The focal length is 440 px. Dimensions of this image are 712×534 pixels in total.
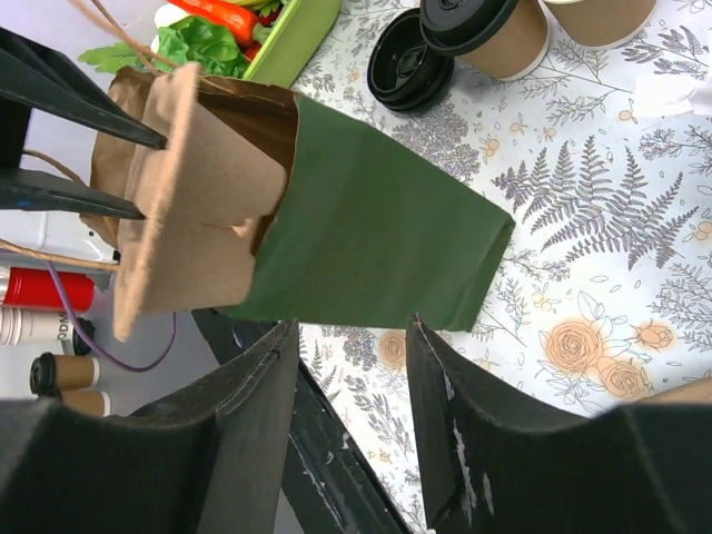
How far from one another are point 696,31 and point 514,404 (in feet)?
1.273

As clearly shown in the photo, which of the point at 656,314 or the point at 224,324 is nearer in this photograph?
the point at 656,314

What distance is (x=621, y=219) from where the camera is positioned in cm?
33.8

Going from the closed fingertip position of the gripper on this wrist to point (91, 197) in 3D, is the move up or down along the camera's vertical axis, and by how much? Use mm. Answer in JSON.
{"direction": "up", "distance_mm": 54}

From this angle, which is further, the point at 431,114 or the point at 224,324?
the point at 224,324

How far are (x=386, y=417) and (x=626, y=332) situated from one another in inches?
9.35

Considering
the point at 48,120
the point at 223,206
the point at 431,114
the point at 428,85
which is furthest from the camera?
the point at 48,120

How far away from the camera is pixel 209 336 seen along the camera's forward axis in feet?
2.185

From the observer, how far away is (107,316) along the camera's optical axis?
0.907m

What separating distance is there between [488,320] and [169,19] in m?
0.600

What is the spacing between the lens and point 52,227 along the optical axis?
51.4 centimetres

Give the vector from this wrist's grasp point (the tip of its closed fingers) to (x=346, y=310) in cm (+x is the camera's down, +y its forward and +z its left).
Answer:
(0.5, 12.6, 0.5)

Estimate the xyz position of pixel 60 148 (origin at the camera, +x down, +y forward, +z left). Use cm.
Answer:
(-21.7, 76.0, 52.0)

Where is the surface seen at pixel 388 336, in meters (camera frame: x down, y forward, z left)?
(0.068, 0.460, -0.034)

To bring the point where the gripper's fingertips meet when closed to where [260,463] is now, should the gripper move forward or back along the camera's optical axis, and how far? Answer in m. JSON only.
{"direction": "back", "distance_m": 0.058}

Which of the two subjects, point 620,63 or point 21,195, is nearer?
point 21,195

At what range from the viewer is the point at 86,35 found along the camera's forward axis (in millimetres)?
676

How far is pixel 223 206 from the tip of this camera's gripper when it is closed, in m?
0.062

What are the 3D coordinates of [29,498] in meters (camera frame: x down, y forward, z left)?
(0.017, 0.033, 0.025)

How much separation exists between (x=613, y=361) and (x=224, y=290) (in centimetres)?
29.9

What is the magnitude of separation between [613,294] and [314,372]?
32.7cm

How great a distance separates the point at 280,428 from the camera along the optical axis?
11.4cm

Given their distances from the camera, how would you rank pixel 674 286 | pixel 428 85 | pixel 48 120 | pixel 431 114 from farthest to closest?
pixel 48 120, pixel 431 114, pixel 428 85, pixel 674 286

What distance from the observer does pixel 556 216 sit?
369 millimetres

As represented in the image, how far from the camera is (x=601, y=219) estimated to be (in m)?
0.347

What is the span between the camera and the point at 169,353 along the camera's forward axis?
28.86 inches

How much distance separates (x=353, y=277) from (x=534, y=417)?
20.0cm
